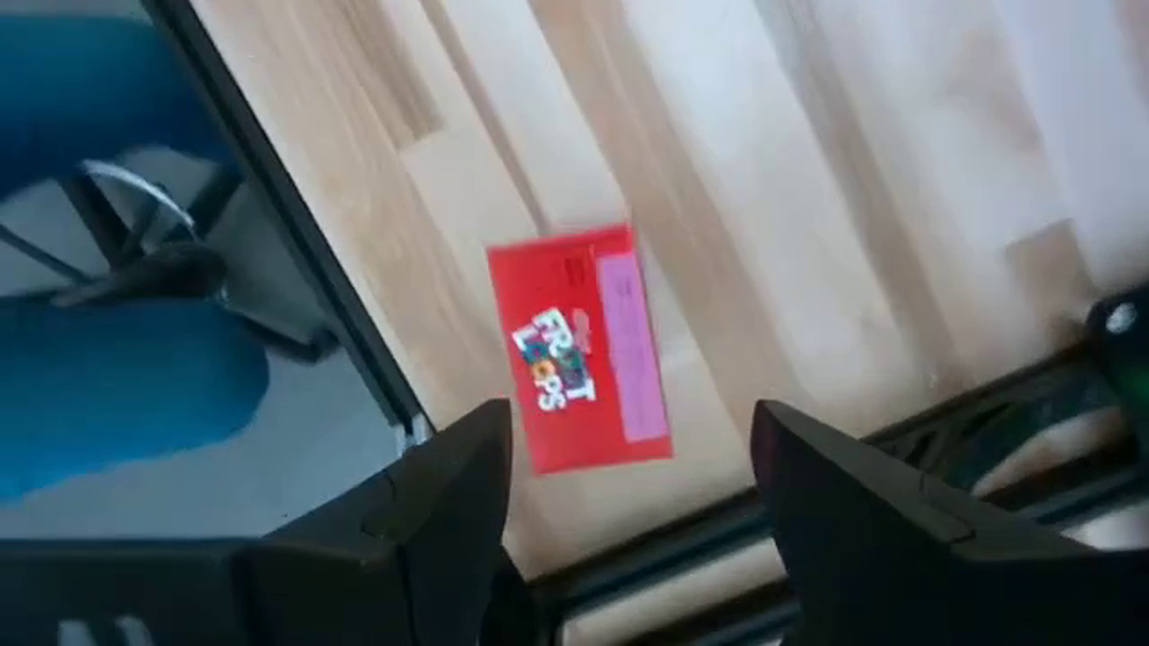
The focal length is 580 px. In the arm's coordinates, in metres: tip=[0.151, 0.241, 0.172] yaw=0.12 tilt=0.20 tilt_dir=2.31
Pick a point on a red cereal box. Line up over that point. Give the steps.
Red cereal box: pixel (568, 277)
Where the gripper would land: (640, 351)
Error right in the image ≈ -0.021 m
Error up in the image ≈ 0.022 m
Image right, in the arm's axes = (cos(yaw), sin(yaw)) = (cos(0.12), sin(0.12)) = (0.993, 0.120)
Image up, in the arm's axes = (-sin(yaw), cos(yaw)) = (-0.120, 0.993)
Move = error right × image right + error up × image up = -0.021 × (0.993, 0.120) + 0.022 × (-0.120, 0.993) = (-0.023, 0.019) m
Target = tip + move = (0.151, 0.241) + (-0.023, 0.019) = (0.128, 0.260) m
Distance to move = √((-0.023)² + 0.019²) = 0.030 m
Lined up already (within 0.02 m)? 0.030 ≥ 0.02, so no
